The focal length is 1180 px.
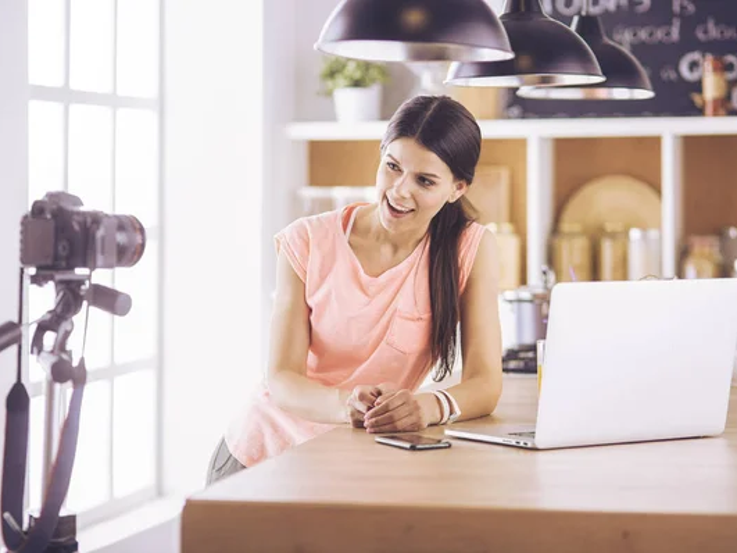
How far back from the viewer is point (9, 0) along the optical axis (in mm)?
2947

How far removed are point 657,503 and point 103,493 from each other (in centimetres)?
281

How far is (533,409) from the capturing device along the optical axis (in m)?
2.34

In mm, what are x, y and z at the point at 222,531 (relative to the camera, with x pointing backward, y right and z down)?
(-1476, -183, 319)

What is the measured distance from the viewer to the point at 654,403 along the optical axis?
1.93 meters

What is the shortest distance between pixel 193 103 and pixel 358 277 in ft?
6.83

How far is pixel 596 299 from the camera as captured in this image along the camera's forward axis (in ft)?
6.02

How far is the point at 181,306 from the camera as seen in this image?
4.34 metres

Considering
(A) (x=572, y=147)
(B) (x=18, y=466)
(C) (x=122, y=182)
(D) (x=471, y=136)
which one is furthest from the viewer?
(A) (x=572, y=147)

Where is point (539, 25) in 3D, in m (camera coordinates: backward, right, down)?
(-2.61, 0.38, -0.56)

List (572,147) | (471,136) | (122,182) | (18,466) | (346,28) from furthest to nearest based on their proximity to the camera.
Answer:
1. (572,147)
2. (122,182)
3. (471,136)
4. (346,28)
5. (18,466)

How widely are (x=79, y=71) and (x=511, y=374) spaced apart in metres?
1.75

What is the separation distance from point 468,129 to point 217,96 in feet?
6.83

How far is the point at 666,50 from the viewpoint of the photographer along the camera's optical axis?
15.5 ft

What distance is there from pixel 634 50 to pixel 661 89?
0.62 feet

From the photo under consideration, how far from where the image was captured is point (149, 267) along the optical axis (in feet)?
14.1

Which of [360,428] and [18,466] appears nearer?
[18,466]

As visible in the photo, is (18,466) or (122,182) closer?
(18,466)

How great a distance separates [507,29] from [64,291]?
138cm

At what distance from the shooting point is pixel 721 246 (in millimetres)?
4654

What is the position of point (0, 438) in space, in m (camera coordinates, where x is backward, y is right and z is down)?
(-3.00, -0.94, 0.41)

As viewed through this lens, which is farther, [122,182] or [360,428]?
[122,182]

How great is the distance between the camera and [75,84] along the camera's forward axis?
146 inches
